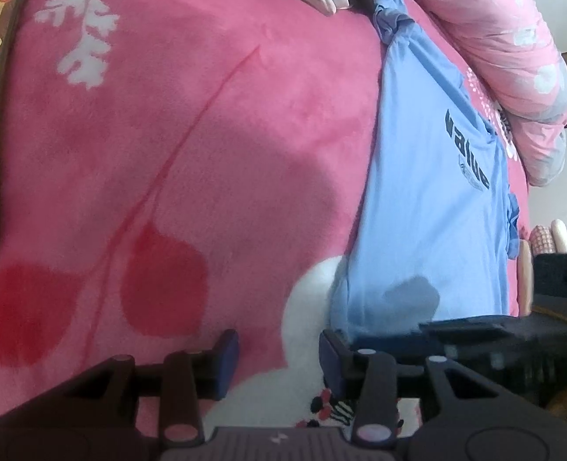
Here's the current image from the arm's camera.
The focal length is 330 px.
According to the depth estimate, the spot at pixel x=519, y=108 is 69.2 centimetres from the camera.
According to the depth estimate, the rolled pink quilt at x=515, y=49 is 49.9 centimetres from the camera.
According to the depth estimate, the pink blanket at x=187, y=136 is 16.2 centimetres from the camera.
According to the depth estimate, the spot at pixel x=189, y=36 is 17.2 centimetres from the camera.
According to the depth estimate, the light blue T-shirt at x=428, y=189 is 33.0 centimetres from the camera.
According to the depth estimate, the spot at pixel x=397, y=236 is 27.1 centimetres from the camera.
